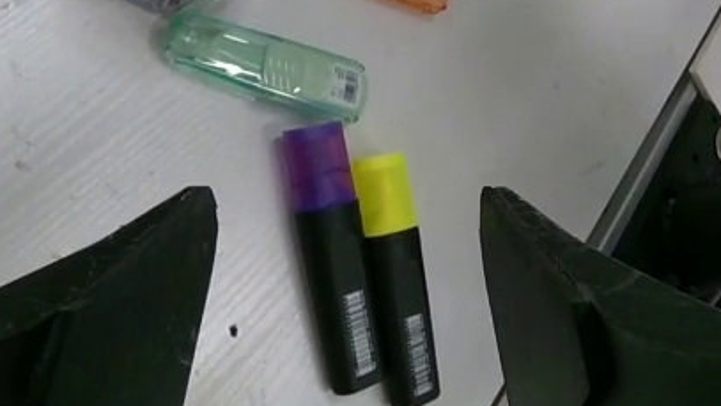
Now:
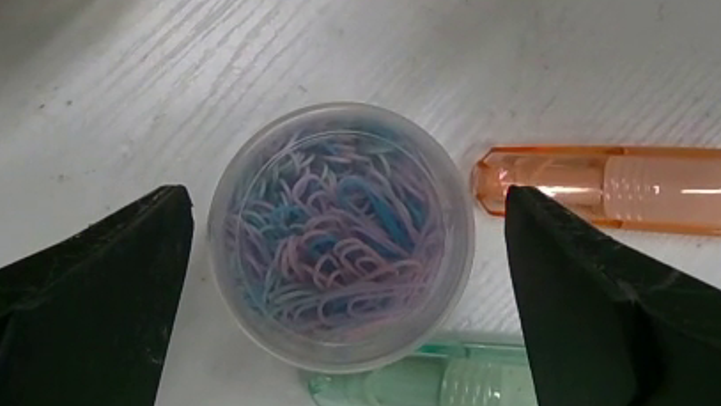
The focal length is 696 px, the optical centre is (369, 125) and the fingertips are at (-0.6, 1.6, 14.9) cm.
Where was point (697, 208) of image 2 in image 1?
out of view
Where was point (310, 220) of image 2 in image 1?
out of view
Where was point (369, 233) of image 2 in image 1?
out of view
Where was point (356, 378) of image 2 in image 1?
[206, 37]
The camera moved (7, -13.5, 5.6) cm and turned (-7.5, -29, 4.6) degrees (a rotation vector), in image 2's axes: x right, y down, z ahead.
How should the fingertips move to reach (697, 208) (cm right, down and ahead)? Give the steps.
In image 1: out of view, so can't triangulate
Depth by eye ≈ 20.4 cm
Right of the camera = (x − centre x) × depth ÷ focal length = (697 − 369) × 20.4 ÷ 696 = 9.6 cm
Down from the camera = (y − centre y) × depth ÷ focal length = (208 − 125) × 20.4 ÷ 696 = 2.4 cm
From the fingertips = (right, down, depth) − fingertips = (9.6, 2.4, 20.4) − (-0.6, 1.6, 14.9) = (10.2, 0.8, 5.5) cm
Would closing now pinch that exact spot? no
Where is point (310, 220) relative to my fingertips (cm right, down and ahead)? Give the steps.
In image 1: out of view, so can't triangulate
Depth by eye ≈ 15.8 cm
Right of the camera = (x − centre x) × depth ÷ focal length = (310 − 369) × 15.8 ÷ 696 = -1.3 cm
Down from the camera = (y − centre y) × depth ÷ focal length = (220 − 125) × 15.8 ÷ 696 = 2.2 cm
From the fingertips = (right, down, depth) − fingertips = (-1.3, 2.2, 15.8) − (-0.6, 1.6, 14.9) = (-0.7, 0.6, 0.9) cm
Would closing now pinch that exact spot? yes
